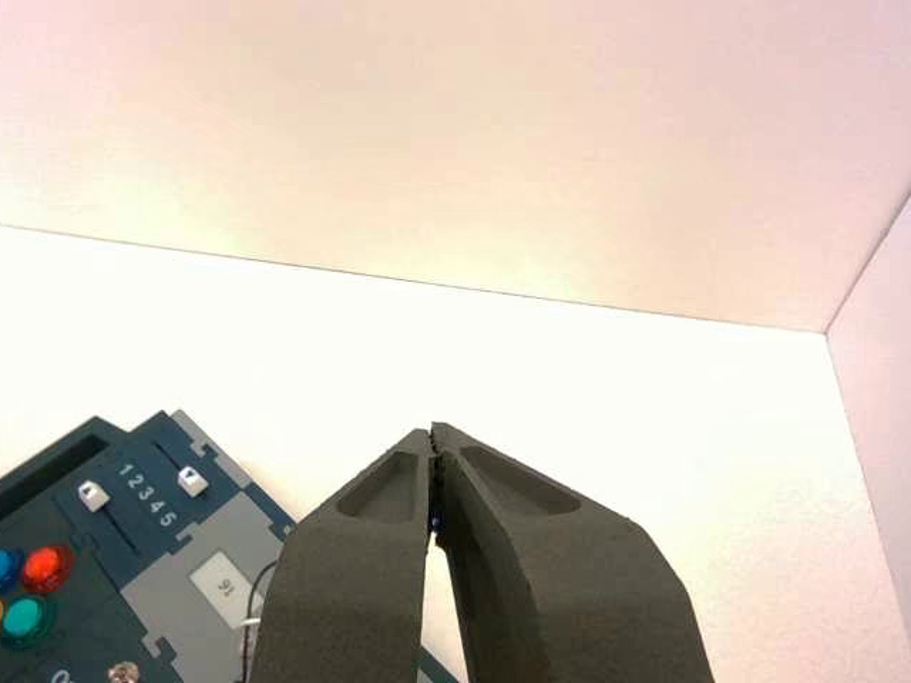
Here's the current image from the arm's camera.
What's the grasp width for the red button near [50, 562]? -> ~1 inch
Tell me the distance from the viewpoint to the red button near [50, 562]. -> ~16 inches
